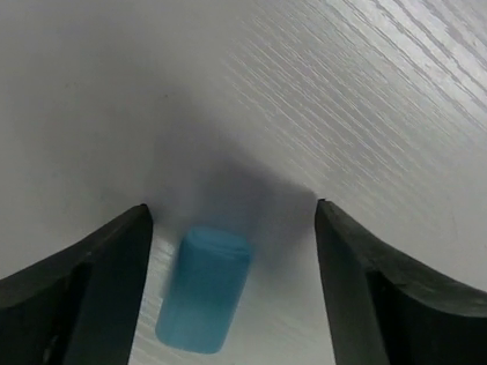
Query: open gripper how much for the small blue pen cap at pixel 214,259?
Result: 23 mm
Query: What's the real length of the small blue pen cap at pixel 214,259, longest dimension?
Result: 41 mm
